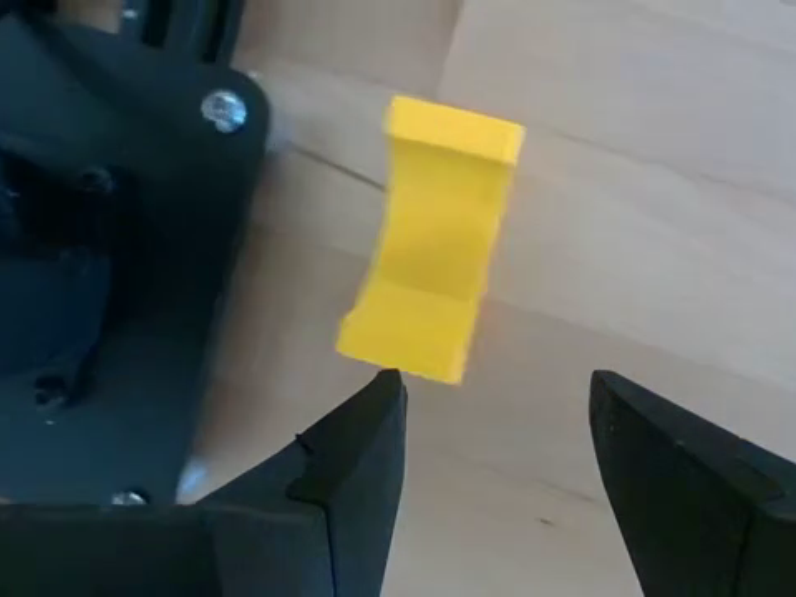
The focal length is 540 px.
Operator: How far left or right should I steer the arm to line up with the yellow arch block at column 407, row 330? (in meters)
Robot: left: 0.019
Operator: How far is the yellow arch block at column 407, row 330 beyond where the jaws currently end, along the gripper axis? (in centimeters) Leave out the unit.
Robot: 3.1
